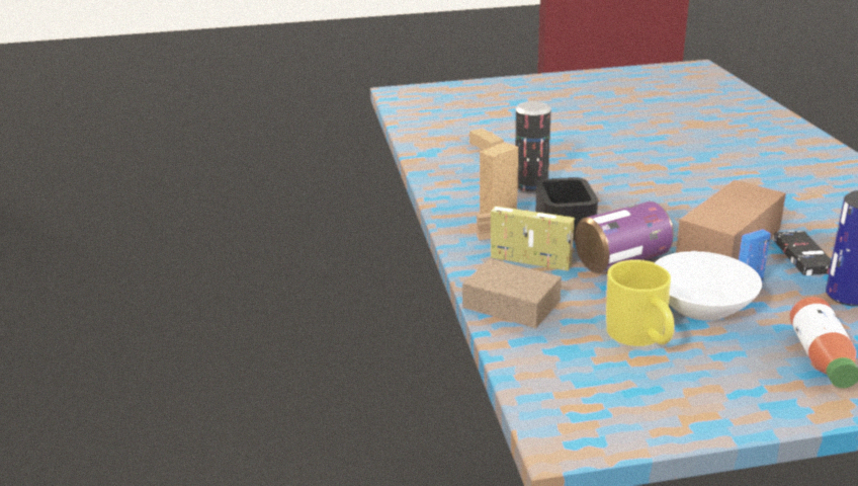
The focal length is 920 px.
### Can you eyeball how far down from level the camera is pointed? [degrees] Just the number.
28

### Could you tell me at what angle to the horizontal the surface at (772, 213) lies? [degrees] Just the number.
89

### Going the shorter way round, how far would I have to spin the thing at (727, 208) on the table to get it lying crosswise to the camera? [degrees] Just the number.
49

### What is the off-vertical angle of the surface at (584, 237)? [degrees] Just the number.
0

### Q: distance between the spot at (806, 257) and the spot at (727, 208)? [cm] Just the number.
11.8

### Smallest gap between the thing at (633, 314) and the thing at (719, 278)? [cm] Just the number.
0.7

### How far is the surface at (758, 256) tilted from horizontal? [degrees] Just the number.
90

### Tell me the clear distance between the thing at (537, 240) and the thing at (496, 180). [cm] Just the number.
5.7

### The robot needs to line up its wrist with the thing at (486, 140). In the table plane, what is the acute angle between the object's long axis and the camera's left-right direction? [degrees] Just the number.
60

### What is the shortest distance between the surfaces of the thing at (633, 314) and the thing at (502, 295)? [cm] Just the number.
6.8

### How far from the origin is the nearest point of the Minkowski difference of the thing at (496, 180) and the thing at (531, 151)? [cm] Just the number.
8.8

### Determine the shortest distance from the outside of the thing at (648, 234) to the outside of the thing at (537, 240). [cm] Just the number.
1.0

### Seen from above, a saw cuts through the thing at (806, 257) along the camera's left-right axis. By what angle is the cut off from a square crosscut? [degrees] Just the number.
3

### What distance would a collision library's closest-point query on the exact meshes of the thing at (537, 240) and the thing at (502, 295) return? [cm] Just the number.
6.2

